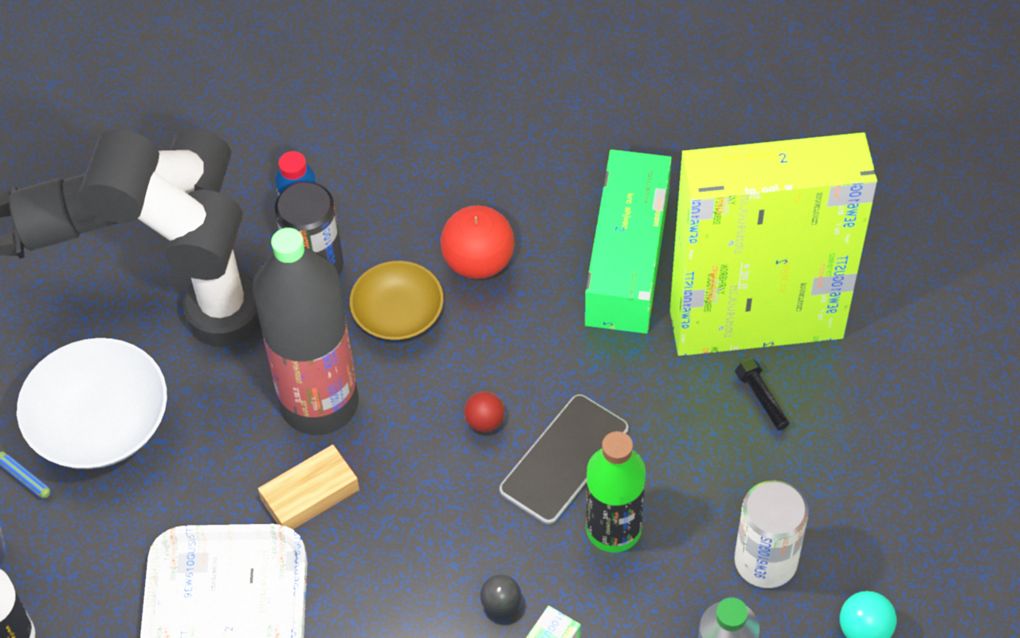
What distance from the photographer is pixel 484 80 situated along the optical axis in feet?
8.262

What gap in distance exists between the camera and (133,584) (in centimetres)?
216.3

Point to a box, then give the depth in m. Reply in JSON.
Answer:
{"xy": [769, 242], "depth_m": 2.126}

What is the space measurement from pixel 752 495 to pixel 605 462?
154 mm

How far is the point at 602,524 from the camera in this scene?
6.962 ft

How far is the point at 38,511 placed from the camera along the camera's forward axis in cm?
221.2

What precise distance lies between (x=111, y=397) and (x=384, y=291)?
33.0cm

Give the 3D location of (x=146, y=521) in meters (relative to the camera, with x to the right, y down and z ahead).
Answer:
(-0.391, 0.218, 2.203)

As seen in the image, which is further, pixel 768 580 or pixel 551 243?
pixel 551 243

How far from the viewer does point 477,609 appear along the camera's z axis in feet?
7.016

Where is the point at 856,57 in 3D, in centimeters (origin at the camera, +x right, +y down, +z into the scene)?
(42.6, -32.1, 252.4)

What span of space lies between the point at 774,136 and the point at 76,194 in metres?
0.824

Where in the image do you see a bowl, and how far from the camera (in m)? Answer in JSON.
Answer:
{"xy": [92, 403], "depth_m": 2.279}

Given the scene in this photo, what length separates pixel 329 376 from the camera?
2164 mm

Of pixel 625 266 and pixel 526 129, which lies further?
pixel 526 129

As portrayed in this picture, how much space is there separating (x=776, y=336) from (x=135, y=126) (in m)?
0.820

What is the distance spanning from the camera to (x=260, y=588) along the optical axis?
2154 mm

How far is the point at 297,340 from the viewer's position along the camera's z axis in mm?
2089

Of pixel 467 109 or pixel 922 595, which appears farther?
pixel 467 109
